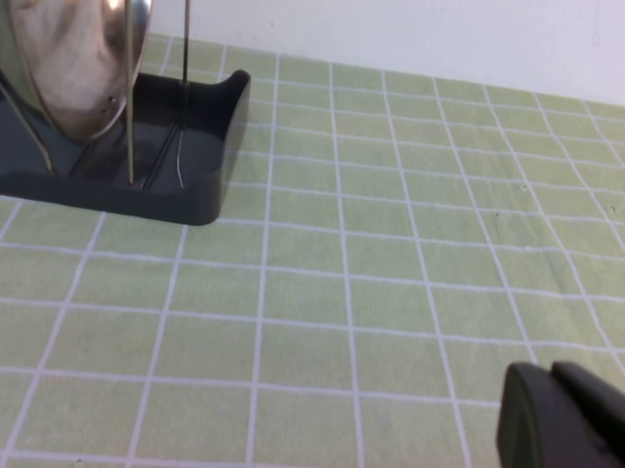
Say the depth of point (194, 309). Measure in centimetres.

Its depth is about 33.1 centimetres.

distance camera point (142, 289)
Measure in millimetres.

335 millimetres, roughly.

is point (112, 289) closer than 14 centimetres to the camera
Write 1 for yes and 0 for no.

0

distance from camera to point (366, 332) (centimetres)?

34.1 centimetres, roughly.

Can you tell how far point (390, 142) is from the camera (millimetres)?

Around 498 millimetres.

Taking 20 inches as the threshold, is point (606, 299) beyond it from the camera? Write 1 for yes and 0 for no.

0

